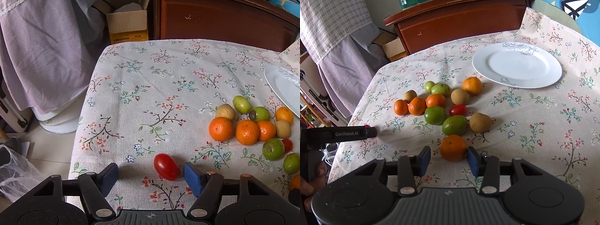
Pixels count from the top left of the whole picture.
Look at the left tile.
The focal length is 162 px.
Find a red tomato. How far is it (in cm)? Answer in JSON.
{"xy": [166, 167], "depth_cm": 15.1}
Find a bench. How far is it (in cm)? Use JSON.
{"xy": [151, 81], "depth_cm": 26.1}
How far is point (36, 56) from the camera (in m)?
0.346
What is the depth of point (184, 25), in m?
0.327
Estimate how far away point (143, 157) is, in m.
0.174
